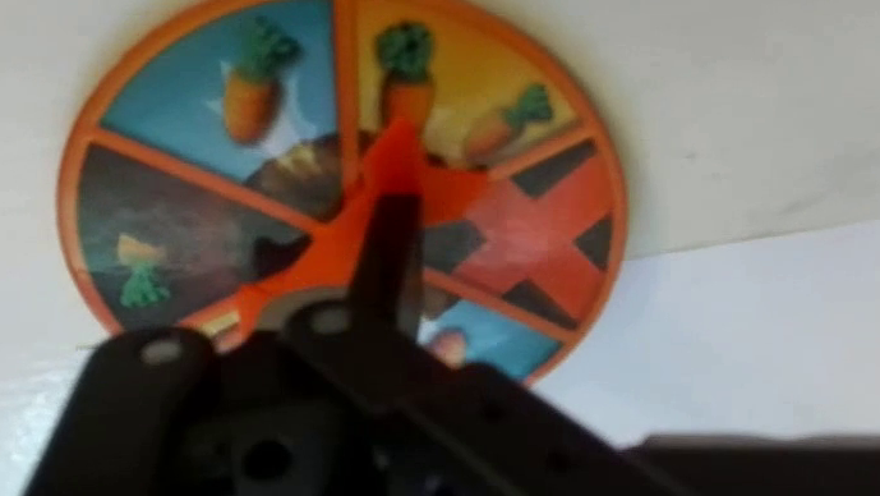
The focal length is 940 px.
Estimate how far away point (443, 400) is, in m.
0.093
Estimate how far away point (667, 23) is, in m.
0.151
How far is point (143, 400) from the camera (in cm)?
9.8
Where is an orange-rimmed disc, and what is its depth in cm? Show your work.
Location: (239, 113)
Edges: (70, 138), (623, 195)
Span in the image = √((623 − 70)² + (195 − 138)²) = 556 px
Actual span ≈ 9.3 cm
Distance from the camera = focal length × actual span ÷ span in the image = 940 × 9.3 ÷ 556 = 15.7 cm
